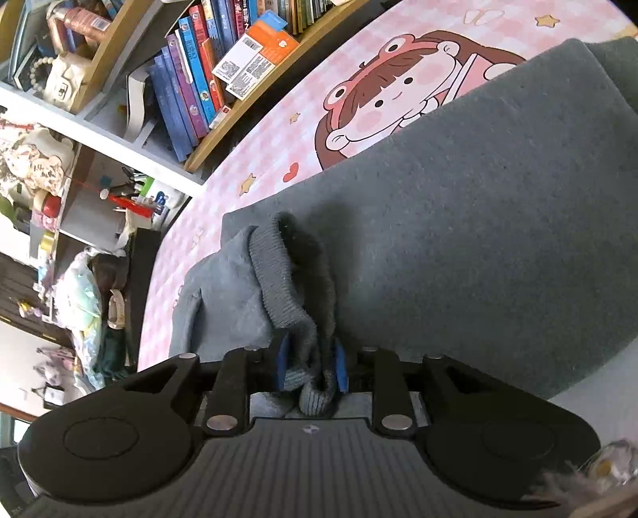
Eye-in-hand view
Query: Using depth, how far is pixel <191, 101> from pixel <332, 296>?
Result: Roughly 52.3 cm
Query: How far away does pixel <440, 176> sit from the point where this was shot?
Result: Roughly 15.2 cm
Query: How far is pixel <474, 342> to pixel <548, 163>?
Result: Roughly 9.5 cm
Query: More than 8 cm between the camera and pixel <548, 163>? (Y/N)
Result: Y
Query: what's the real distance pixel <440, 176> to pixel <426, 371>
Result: Roughly 11.7 cm
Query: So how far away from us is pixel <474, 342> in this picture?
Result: Roughly 11.6 cm
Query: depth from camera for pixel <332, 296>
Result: Roughly 17.1 cm
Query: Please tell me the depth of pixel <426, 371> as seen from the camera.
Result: Roughly 7.8 cm
